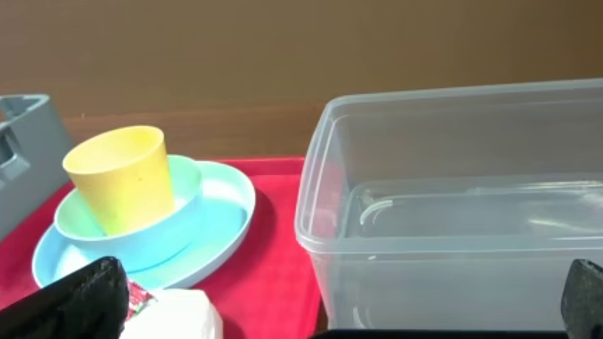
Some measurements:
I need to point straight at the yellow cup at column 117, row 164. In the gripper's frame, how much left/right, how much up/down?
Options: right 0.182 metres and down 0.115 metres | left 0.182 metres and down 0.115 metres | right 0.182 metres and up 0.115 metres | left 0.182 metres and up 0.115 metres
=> left 0.182 metres and down 0.115 metres
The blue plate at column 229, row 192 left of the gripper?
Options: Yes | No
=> Yes
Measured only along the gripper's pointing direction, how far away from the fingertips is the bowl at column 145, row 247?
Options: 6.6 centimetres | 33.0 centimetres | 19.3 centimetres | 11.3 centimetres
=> 19.3 centimetres
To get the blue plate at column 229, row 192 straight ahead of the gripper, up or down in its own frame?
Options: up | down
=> down
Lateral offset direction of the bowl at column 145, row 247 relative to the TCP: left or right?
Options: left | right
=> left
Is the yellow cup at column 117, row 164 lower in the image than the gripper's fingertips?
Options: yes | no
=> no
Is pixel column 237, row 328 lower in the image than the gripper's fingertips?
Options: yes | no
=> yes
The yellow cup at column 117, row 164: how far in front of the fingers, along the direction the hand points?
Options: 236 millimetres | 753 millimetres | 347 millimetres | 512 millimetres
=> 236 millimetres
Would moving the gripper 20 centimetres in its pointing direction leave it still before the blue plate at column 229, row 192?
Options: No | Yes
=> Yes
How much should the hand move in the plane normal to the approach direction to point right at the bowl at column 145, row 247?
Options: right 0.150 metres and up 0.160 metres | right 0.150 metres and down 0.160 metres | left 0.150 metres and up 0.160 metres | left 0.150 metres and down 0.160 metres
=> left 0.150 metres and down 0.160 metres
